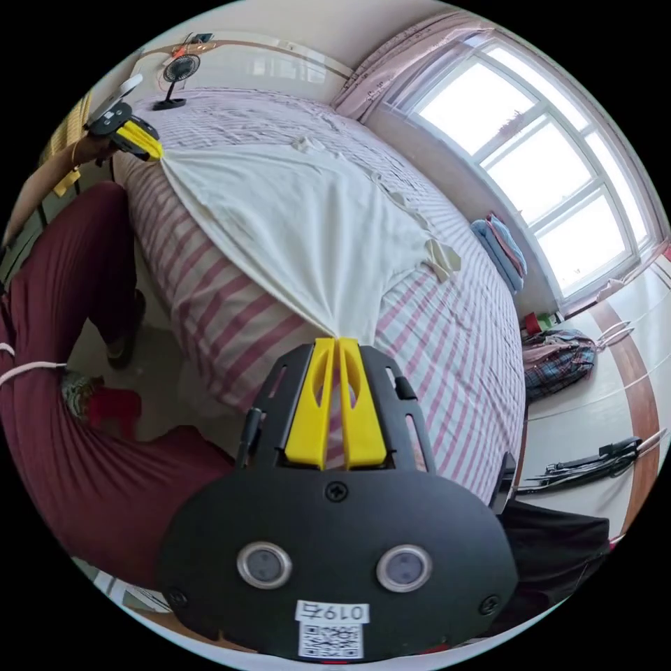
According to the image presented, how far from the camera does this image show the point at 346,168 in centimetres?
47.3

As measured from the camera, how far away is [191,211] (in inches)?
7.25

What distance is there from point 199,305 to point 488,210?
7.227ft

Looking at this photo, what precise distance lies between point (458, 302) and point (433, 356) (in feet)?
0.848

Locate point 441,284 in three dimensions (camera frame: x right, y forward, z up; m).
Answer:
(0.266, 0.449, 0.138)

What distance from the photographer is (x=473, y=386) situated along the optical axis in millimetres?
344

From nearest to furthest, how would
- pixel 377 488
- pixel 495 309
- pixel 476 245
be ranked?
pixel 377 488
pixel 495 309
pixel 476 245

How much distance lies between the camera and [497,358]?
18.36 inches

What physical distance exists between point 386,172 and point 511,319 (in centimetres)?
96.1

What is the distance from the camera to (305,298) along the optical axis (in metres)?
0.212

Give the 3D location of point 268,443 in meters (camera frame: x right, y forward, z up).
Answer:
(-0.024, 0.060, -0.036)

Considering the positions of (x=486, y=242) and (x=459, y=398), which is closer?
(x=459, y=398)

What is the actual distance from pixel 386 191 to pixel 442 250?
0.287 meters

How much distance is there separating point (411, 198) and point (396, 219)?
0.383m

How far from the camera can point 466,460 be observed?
0.840 ft

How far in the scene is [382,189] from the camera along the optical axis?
534mm

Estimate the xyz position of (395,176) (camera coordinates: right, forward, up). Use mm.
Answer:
(289, 746, 804)

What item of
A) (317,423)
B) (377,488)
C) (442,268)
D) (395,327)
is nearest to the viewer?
(377,488)

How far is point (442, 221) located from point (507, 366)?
0.720 meters

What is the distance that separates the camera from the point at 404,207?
0.546m

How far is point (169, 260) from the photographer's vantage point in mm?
190

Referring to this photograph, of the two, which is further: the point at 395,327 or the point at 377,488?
the point at 395,327

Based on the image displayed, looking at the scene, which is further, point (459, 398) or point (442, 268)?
point (442, 268)
